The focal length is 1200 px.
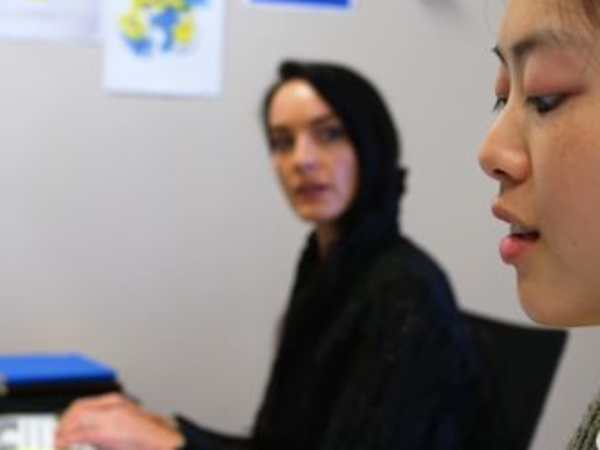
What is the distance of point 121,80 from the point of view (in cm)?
231

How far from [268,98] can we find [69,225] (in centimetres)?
54

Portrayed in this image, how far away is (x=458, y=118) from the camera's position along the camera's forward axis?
240 cm

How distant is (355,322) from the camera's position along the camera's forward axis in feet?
5.57

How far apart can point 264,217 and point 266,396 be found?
534 mm

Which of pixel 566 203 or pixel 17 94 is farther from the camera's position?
pixel 17 94

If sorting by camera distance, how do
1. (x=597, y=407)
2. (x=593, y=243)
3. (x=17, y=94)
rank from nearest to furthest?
(x=593, y=243) < (x=597, y=407) < (x=17, y=94)

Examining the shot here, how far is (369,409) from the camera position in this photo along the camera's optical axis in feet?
5.21

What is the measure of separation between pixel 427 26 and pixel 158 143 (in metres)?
0.58

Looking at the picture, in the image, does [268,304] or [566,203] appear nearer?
[566,203]

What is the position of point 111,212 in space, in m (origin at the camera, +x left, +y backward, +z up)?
(0.36, -2.33, 0.02)

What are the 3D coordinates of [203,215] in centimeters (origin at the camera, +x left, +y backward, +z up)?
(19, -235, 2)

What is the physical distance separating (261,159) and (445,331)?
801 mm

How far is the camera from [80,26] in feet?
7.51

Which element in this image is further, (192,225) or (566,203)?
(192,225)

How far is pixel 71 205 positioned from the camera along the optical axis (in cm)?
231

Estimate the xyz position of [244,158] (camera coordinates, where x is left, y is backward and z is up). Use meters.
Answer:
(0.11, -2.34, 0.13)

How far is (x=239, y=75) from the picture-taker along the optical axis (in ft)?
7.65

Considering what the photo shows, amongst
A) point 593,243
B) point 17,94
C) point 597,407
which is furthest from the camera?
point 17,94

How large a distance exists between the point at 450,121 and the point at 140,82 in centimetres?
62

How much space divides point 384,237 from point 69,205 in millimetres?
757

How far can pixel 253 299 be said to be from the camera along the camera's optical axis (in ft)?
7.81

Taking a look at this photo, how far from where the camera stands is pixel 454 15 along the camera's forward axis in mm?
2391
